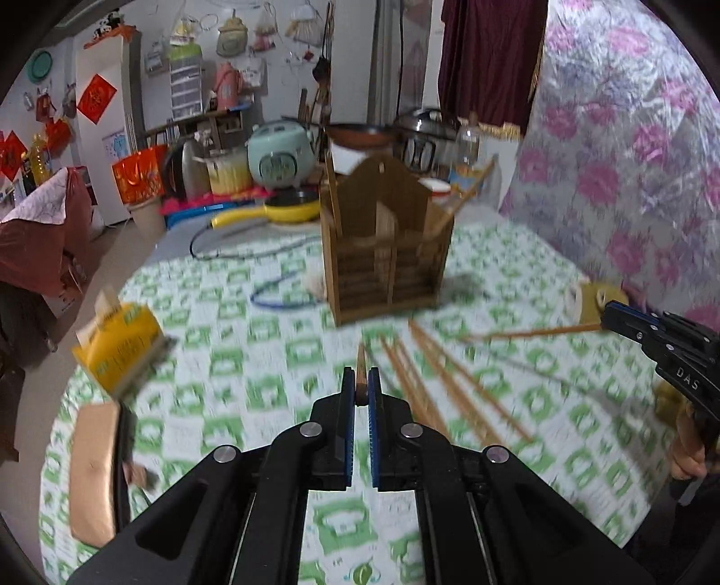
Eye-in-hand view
Tell me the distance from the viewpoint to point <286, 84>. Measure in cm. Digits only. -> 165
Guess how far point <200, 359> is from the lens. Measure in cm. Digits only. -> 29
Point <493, 507> or point <228, 190>, farther from camera? -> point <228, 190>
